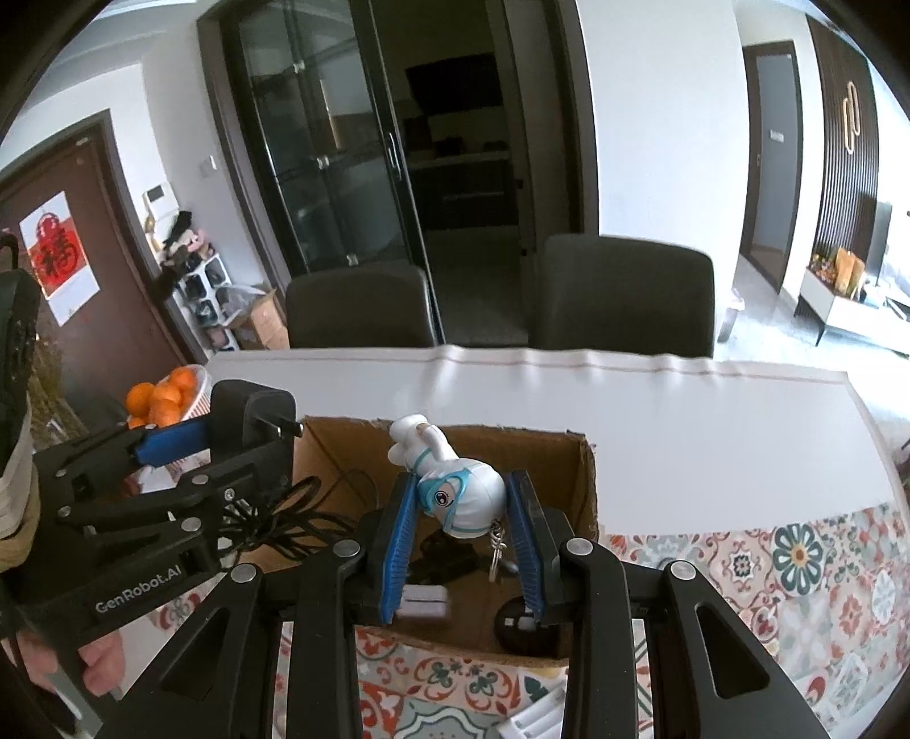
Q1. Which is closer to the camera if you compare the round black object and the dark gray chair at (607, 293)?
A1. The round black object.

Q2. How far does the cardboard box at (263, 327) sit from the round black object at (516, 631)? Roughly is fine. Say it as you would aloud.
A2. One thousand eight hundred thirty-one millimetres.

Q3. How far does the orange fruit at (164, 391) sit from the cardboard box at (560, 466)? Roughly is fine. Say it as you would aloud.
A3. Six hundred thirty-three millimetres.

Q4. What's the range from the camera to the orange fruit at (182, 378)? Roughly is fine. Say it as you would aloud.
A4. Five hundred thirty-five millimetres.

